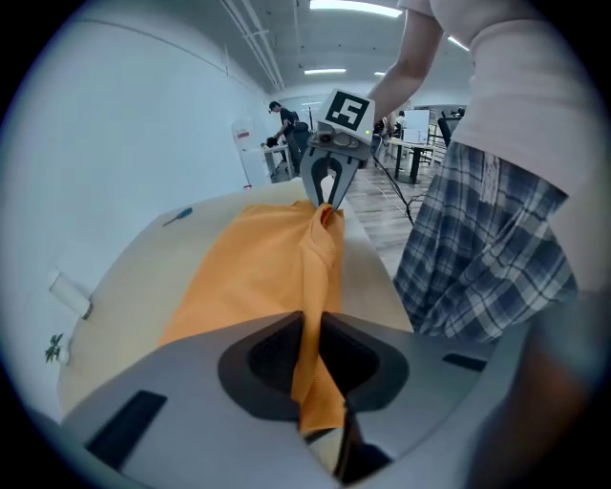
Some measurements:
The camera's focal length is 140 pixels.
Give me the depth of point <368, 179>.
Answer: Around 2.671 meters.
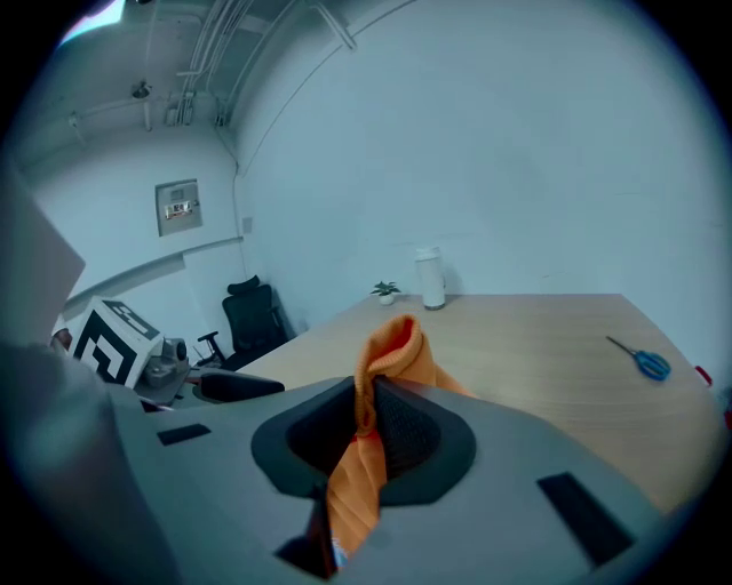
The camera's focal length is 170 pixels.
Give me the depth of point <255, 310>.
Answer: Around 1.476 meters.
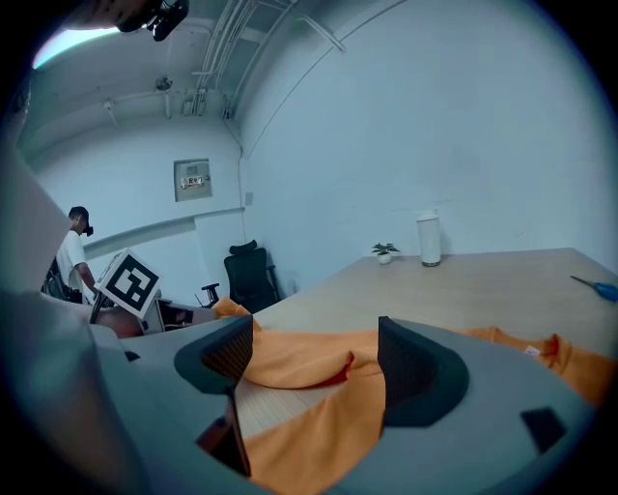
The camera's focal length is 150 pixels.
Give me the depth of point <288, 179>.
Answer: Around 1.148 meters.
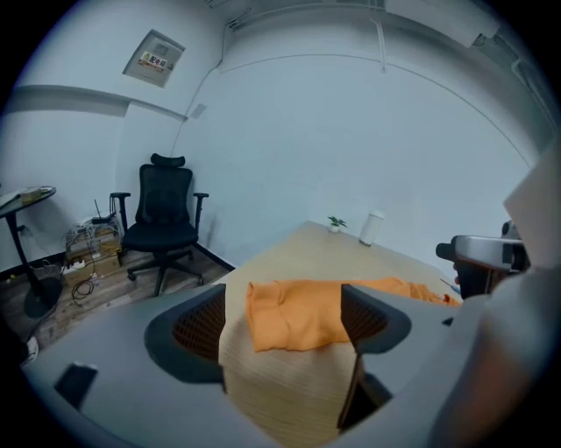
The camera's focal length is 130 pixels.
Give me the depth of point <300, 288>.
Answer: Around 0.214 meters.
